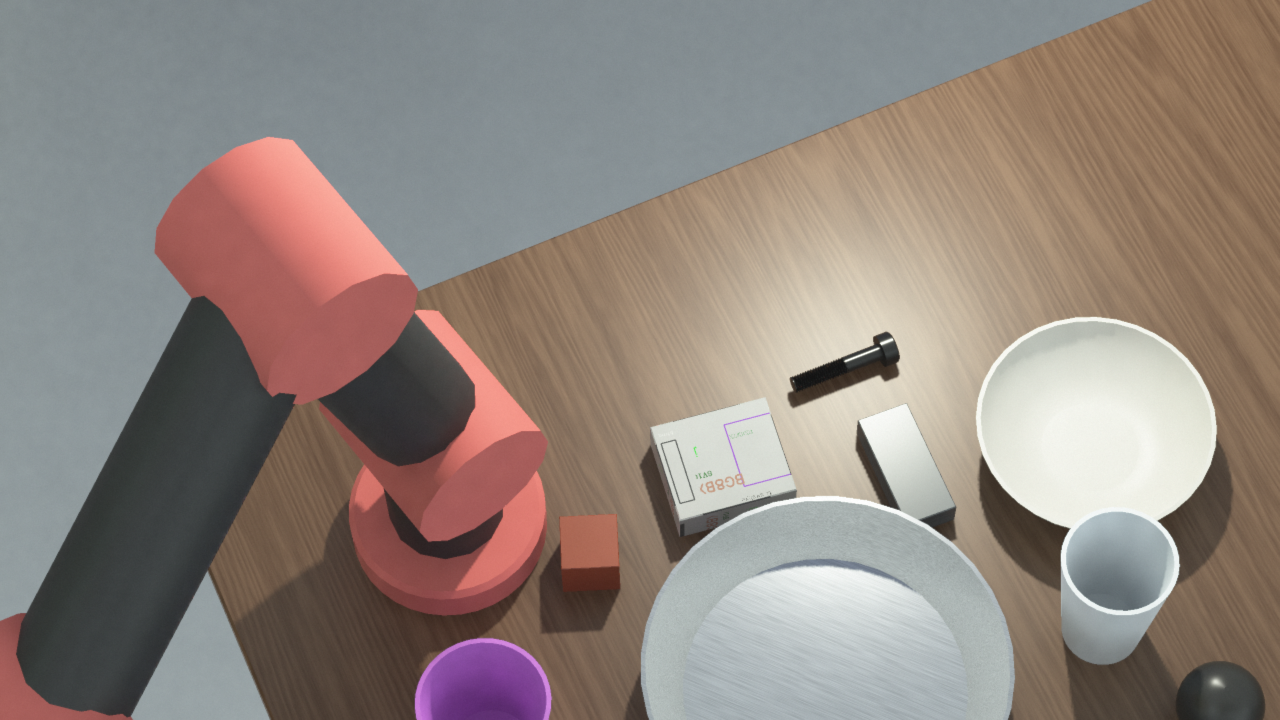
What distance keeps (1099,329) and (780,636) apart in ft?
1.00

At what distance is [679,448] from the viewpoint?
2178 millimetres

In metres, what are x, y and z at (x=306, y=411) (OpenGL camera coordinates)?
(-0.228, -0.035, -2.226)

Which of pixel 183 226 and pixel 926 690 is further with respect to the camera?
pixel 926 690

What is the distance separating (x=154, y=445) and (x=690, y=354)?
0.58 meters

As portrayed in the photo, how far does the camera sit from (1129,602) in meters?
2.14

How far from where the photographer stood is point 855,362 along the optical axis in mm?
2218

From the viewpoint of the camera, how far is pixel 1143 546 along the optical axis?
6.835 feet

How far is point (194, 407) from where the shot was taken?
1736 mm

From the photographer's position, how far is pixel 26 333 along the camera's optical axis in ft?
10.83

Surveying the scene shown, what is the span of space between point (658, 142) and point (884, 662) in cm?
133.7

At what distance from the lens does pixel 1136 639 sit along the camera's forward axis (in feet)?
6.88

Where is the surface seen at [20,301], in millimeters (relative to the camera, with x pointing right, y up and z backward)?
(-632, 60, -3317)

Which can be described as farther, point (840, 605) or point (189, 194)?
point (840, 605)

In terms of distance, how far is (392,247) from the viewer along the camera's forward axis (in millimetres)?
3339

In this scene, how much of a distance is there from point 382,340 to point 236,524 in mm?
443
